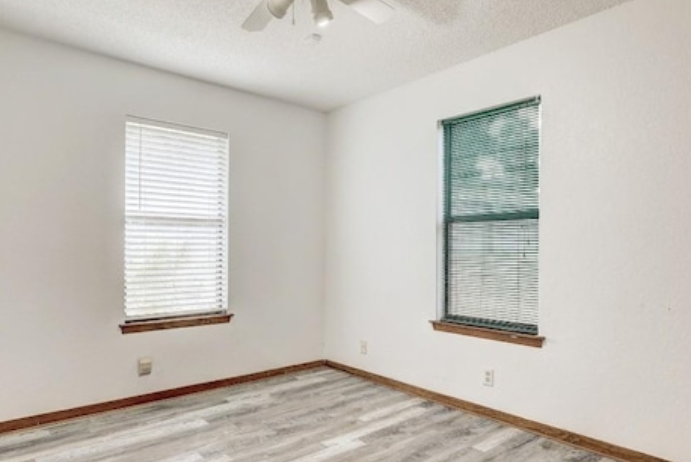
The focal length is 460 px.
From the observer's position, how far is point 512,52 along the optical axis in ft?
10.8

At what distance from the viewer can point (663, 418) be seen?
2.47m

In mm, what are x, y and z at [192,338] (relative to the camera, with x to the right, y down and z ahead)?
(-1276, 902, 3815)

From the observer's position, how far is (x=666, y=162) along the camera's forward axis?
8.34 ft

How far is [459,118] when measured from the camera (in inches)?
143

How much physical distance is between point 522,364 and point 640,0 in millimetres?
2273

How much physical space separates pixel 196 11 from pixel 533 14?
1993 mm

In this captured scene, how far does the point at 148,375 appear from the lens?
356cm

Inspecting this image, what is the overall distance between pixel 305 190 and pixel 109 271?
195 cm

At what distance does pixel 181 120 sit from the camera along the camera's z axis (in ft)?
12.6

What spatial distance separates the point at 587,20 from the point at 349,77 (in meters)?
1.74

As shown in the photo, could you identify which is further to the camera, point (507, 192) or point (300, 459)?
point (507, 192)

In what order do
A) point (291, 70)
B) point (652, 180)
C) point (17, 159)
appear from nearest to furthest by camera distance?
point (652, 180), point (17, 159), point (291, 70)

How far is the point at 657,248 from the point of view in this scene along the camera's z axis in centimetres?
254

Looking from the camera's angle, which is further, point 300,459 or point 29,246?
point 29,246

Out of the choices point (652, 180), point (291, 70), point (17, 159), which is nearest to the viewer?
point (652, 180)

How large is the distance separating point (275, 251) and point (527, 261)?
2255 mm

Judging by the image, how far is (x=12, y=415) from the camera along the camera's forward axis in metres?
2.96

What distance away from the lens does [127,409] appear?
3.39m

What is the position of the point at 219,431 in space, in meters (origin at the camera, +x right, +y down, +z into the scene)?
(-0.84, 1.33, 3.00)

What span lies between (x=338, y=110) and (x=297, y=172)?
759mm

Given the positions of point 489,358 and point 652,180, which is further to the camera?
point 489,358

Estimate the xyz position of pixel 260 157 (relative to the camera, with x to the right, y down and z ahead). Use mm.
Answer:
(-782, -663, 4303)
